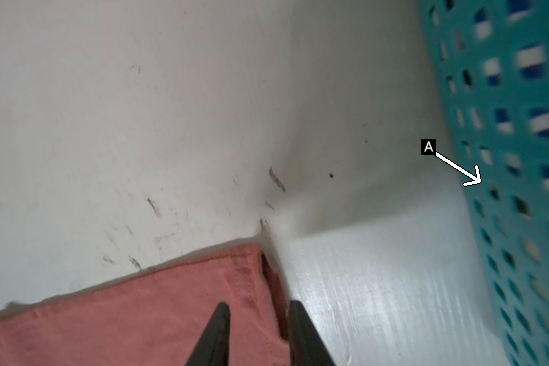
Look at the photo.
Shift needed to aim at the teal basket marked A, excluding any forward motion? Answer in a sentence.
In the wrist camera view, aligning the jaws with the teal basket marked A takes a move of 0.082 m to the right and 0.050 m up.

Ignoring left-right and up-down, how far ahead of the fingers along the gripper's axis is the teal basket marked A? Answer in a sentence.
The forward distance from the fingertips along the gripper's axis to the teal basket marked A is 0.013 m.

